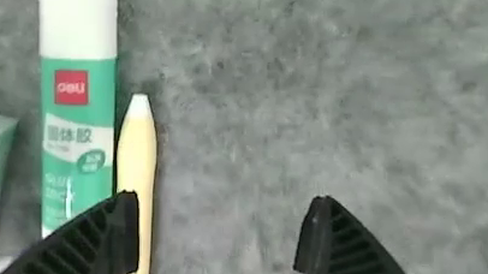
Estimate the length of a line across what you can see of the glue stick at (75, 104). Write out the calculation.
Actual size ≈ 1.9 cm
Endpoints: (42, 104), (114, 104)
Size in the image = 114 - 42 = 72 px
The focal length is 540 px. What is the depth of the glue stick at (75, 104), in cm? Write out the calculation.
Distance = focal length × actual size / size in the image = 540 × 1.9 / 72 = 14.2 cm
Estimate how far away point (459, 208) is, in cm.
15.8
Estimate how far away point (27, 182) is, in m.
0.165
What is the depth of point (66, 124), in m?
0.143
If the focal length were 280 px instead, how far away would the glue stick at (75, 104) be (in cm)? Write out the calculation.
Distance = focal length × actual size / size in the image = 280 × 1.9 / 72 = 7.4 cm
